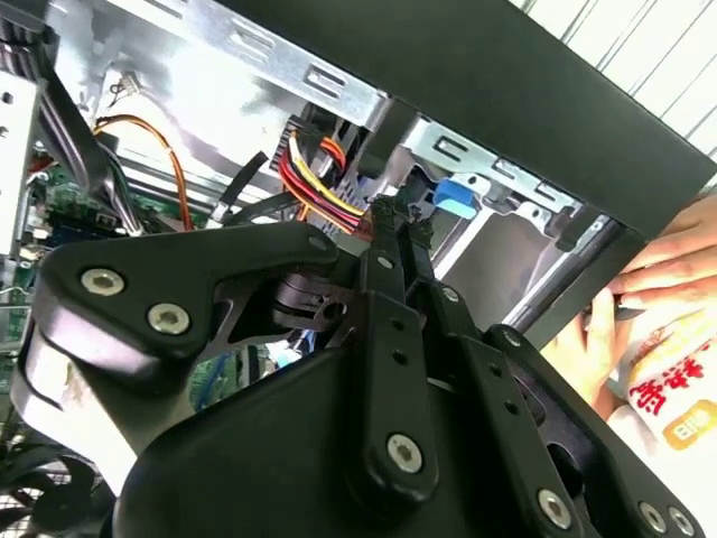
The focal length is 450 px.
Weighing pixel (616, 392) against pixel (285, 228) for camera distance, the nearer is pixel (285, 228).
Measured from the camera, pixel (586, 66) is 13.3 cm away.
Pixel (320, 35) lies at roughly 11.5 cm from the camera.
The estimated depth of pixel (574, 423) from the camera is 9.7 cm.
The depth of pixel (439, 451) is 7.6 cm.
